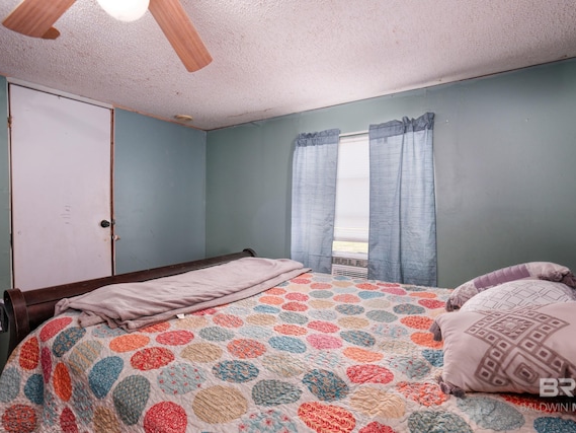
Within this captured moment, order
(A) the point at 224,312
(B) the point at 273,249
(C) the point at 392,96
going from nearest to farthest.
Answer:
(A) the point at 224,312, (C) the point at 392,96, (B) the point at 273,249

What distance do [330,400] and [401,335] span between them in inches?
22.6

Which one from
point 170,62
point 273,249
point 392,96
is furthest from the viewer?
point 273,249

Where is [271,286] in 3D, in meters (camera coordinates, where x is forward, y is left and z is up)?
(2.05, 0.11, -0.49)

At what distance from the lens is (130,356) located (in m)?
1.11

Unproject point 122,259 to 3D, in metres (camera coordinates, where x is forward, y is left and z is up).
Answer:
(3.21, 1.76, -0.46)

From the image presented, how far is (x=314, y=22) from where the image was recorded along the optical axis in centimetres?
170

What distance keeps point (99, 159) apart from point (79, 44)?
1301 mm

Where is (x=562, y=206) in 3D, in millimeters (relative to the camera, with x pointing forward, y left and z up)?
(2049, -1987, 73)

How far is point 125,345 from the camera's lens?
119 centimetres

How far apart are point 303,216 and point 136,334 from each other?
2117 millimetres

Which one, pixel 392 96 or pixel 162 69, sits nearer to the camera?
pixel 162 69

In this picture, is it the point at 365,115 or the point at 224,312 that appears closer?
the point at 224,312

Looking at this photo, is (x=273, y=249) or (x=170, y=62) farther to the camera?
(x=273, y=249)

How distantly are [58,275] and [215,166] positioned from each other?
2.06m

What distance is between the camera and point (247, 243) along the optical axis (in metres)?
3.71

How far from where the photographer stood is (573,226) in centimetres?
202

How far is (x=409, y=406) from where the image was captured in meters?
0.82

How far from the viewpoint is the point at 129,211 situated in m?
3.25

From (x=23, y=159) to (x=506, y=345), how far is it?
11.2ft

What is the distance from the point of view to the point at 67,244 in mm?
2790

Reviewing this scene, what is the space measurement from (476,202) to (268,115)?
230cm

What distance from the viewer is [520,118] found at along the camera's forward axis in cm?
218
